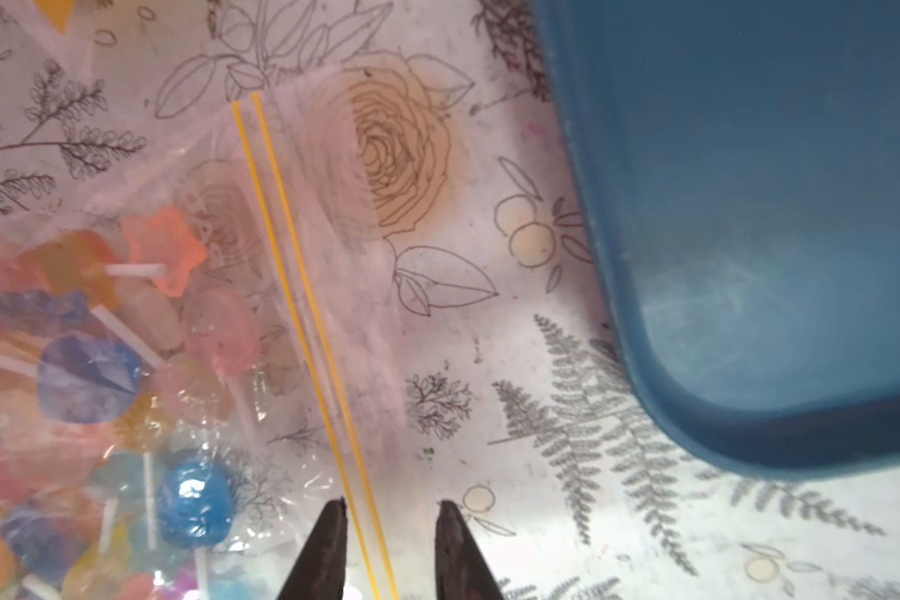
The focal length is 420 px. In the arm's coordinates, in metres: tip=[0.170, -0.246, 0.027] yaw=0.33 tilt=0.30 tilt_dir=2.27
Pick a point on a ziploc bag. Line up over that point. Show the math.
Ziploc bag: pixel (108, 386)
Where the gripper would land: (402, 464)
Gap right in the picture ≈ -0.083 m
Gap up in the picture ≈ 0.018 m
Picture right, in the arm's axes = (cos(yaw), sin(yaw)) = (cos(0.33), sin(0.33)) = (0.946, 0.324)
Picture up, in the arm's axes = (-sin(yaw), cos(yaw)) = (-0.324, 0.946)
Move = gap right * picture right + gap up * picture up = -0.083 * (0.946, 0.324) + 0.018 * (-0.324, 0.946) = (-0.084, -0.010) m
Goal = tip + move = (0.170, -0.246) + (-0.084, -0.010) = (0.086, -0.256) m
Distance to move = sqrt((-0.084)^2 + (-0.010)^2) = 0.085 m
Lined up before moving (within 0.02 m)? 0.085 >= 0.02, so no
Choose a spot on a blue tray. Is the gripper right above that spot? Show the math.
Blue tray: pixel (774, 38)
Where the gripper would land: (402, 464)
Gap right in the picture ≈ 0.073 m
Gap up in the picture ≈ 0.096 m
Picture right, in the arm's axes = (cos(yaw), sin(yaw)) = (cos(0.33), sin(0.33)) = (0.946, 0.324)
Picture up, in the arm's axes = (-sin(yaw), cos(yaw)) = (-0.324, 0.946)
Move = gap right * picture right + gap up * picture up = 0.073 * (0.946, 0.324) + 0.096 * (-0.324, 0.946) = (0.038, 0.114) m
Goal = tip + move = (0.170, -0.246) + (0.038, 0.114) = (0.208, -0.132) m
Distance to move = sqrt(0.038^2 + 0.114^2) = 0.120 m
Lined up (within 0.02 m)? 0.120 >= 0.02, so no
